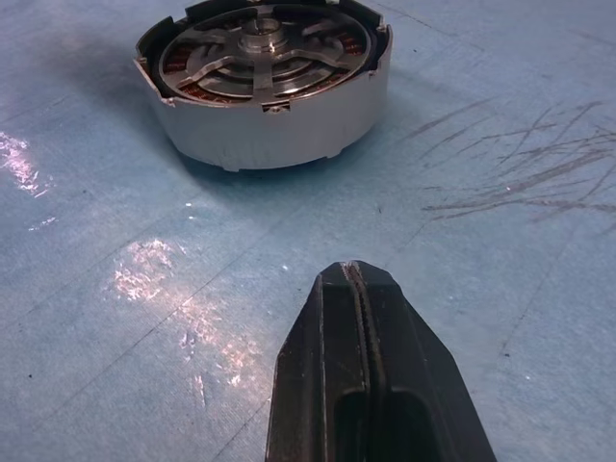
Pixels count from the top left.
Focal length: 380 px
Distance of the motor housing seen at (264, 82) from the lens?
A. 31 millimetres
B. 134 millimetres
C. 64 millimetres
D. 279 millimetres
B
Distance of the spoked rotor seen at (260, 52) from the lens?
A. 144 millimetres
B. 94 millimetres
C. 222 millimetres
A
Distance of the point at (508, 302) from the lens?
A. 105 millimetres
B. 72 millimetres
A
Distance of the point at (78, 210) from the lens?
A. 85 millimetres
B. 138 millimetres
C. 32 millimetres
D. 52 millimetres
B
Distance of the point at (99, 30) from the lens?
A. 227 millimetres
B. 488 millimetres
A
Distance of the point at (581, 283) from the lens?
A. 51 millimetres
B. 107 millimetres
B
